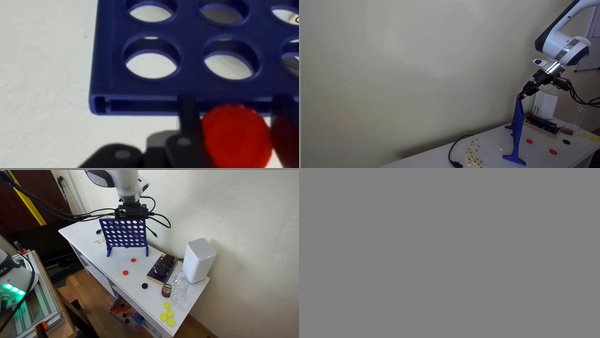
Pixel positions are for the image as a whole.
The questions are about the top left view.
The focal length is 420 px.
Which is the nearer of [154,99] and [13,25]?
[154,99]

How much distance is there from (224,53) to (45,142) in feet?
0.532

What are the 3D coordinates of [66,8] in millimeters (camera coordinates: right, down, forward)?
(-68, -61, 341)

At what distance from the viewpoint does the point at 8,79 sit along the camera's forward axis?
0.296m

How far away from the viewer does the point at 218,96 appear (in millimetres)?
169

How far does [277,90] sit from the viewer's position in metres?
0.171

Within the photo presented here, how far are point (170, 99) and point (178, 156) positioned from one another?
0.053 metres

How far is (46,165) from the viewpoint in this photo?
11.65 inches

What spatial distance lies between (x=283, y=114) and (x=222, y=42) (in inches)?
1.96

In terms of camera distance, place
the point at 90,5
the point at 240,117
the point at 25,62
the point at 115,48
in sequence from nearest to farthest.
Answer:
the point at 240,117 < the point at 115,48 < the point at 25,62 < the point at 90,5

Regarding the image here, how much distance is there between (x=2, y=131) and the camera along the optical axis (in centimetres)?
28.3

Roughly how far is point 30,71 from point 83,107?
50 millimetres

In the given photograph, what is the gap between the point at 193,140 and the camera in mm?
127

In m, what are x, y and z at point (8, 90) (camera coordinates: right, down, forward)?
(-0.097, 0.004, 0.294)

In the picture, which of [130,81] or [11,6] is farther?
[11,6]

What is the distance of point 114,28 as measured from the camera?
0.187m

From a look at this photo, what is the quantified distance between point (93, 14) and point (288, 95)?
0.760 feet

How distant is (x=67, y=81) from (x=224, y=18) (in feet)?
0.529

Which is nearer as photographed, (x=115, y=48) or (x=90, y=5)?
(x=115, y=48)

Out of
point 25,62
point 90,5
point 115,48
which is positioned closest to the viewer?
point 115,48

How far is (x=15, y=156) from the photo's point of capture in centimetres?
28.3

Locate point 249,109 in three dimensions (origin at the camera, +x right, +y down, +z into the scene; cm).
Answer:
(4.1, 1.0, 17.2)

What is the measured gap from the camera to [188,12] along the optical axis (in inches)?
7.66
